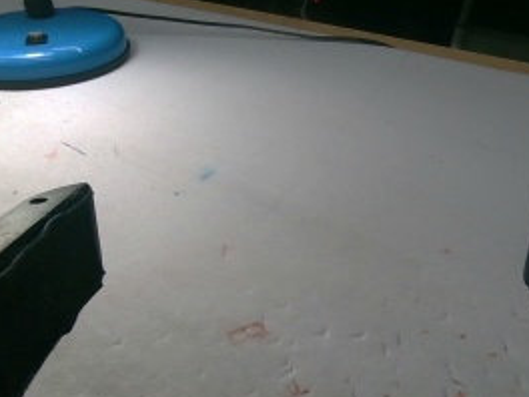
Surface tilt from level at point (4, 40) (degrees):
1 degree
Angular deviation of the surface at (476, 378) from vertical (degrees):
90 degrees
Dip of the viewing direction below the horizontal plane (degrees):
38 degrees
